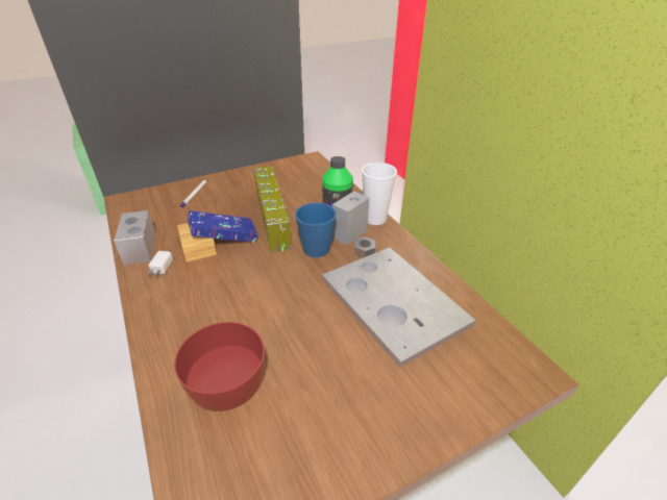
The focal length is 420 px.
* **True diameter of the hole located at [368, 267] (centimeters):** 3
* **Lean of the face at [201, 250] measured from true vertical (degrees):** 1
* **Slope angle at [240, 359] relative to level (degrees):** 0
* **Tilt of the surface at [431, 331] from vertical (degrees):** 90
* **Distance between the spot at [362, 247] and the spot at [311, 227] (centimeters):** 11
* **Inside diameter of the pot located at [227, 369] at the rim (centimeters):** 11
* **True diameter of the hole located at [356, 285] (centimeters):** 4
